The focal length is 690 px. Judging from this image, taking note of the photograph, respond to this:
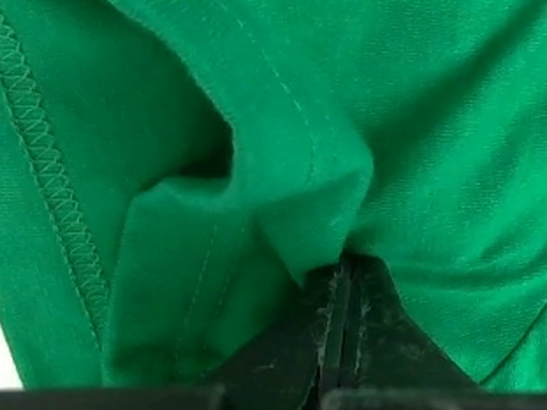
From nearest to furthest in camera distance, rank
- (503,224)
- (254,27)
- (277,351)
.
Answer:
(277,351) → (254,27) → (503,224)

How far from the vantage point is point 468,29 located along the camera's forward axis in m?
0.13

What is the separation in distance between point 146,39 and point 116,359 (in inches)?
2.38

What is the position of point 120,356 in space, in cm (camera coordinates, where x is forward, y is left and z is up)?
(13.6, 2.8, -2.8)

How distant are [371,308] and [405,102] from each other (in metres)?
0.05

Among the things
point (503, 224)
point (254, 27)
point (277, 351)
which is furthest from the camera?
point (503, 224)

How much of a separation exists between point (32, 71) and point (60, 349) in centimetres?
5.3

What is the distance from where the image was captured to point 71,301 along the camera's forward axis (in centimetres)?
12.9

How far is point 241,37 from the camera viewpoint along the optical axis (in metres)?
0.12

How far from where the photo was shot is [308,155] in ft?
0.41

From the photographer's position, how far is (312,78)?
126 millimetres

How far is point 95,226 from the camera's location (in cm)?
12.5

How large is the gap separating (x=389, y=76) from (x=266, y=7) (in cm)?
2.7

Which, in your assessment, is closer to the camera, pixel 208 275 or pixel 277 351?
pixel 277 351

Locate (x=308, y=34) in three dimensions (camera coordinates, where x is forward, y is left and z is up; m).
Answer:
(0.123, -0.006, 0.030)

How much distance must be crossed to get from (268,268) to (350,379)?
57 mm

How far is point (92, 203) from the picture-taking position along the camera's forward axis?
0.12 m

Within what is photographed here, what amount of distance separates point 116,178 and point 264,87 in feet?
0.10

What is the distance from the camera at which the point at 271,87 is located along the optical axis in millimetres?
122

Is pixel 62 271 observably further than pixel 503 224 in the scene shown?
No

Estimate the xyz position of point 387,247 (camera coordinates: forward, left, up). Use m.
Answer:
(0.144, -0.024, -0.009)

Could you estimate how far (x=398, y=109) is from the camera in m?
0.13

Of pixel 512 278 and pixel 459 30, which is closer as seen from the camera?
pixel 459 30
